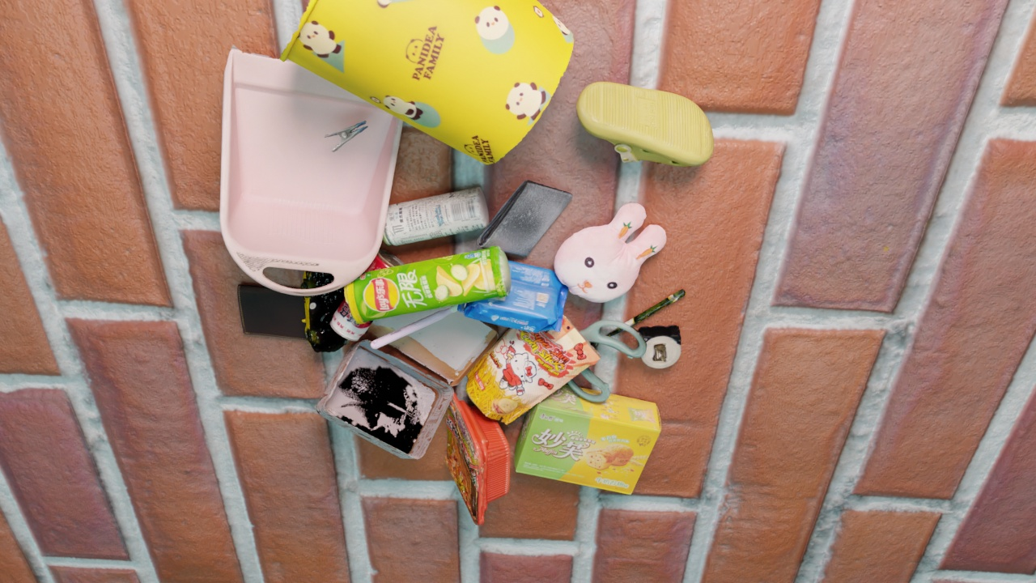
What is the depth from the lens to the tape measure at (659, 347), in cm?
115.1
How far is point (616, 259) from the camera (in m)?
1.031
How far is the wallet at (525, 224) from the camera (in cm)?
102.5
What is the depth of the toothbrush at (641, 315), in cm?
113.8
